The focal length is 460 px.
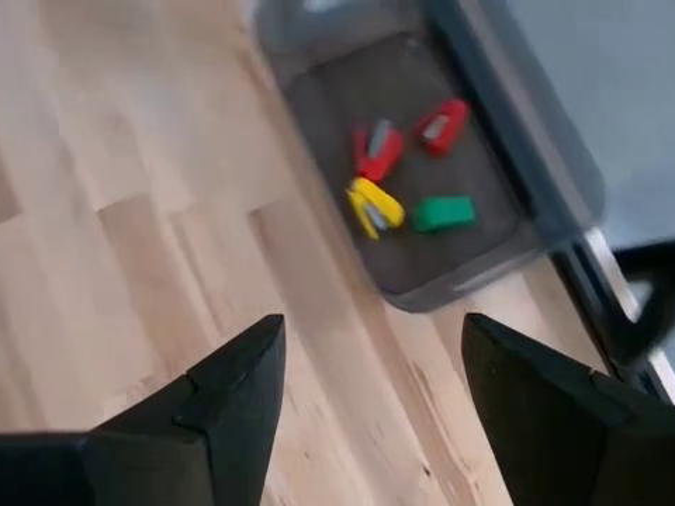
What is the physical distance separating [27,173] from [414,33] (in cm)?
29.2

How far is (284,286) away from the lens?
12.21 inches

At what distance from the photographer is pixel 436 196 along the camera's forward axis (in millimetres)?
321

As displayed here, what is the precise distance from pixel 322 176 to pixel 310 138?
29 mm

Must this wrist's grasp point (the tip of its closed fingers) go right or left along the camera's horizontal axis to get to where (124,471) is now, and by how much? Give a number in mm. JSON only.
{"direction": "left", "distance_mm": 30}

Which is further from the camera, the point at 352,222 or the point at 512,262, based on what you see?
the point at 352,222

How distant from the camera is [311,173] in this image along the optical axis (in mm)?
321

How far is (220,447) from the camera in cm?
6.4

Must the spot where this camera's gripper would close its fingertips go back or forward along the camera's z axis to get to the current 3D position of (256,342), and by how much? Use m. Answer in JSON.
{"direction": "back", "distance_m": 0.021}

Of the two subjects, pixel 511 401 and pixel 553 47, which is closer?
pixel 511 401

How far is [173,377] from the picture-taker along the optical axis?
29.8 centimetres

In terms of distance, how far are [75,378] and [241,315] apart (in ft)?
0.38

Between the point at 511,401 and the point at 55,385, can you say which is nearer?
the point at 511,401

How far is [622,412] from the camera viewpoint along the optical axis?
61mm

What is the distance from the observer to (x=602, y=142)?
1.24 m

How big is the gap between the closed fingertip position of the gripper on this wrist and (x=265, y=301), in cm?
20.8

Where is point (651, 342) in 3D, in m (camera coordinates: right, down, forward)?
(0.194, 0.055, 0.279)

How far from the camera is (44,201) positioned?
1.008 ft

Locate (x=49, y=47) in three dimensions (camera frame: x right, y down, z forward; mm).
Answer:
(-206, -147, 321)

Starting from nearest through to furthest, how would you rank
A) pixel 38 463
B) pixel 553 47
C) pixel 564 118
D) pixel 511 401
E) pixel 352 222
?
pixel 38 463, pixel 511 401, pixel 564 118, pixel 352 222, pixel 553 47

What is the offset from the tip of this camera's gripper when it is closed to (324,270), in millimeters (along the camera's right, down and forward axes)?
(-20, -6, 204)

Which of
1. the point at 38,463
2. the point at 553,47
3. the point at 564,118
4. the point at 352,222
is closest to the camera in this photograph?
the point at 38,463

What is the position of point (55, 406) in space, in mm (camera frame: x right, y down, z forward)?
(-183, 100, 292)

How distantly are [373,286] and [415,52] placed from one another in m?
0.17

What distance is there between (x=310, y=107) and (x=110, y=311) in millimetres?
196

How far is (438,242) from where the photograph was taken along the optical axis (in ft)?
1.04

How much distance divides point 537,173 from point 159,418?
0.978 feet
